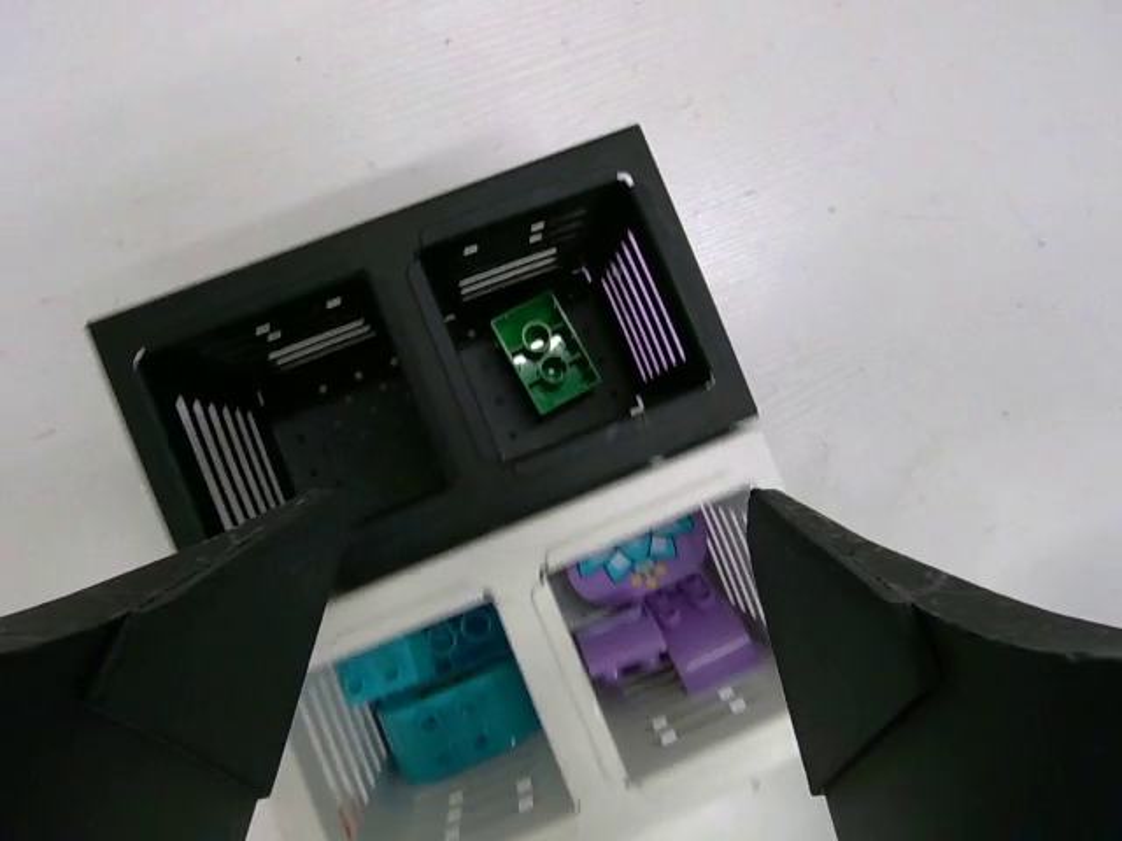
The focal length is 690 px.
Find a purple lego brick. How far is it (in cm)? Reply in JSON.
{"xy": [710, 649], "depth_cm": 26.9}
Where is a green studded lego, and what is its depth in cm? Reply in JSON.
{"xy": [544, 349], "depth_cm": 30.5}
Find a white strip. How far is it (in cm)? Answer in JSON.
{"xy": [181, 403], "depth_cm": 22.8}
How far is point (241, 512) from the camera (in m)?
0.241
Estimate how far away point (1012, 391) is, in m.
0.376
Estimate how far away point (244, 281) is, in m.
0.214
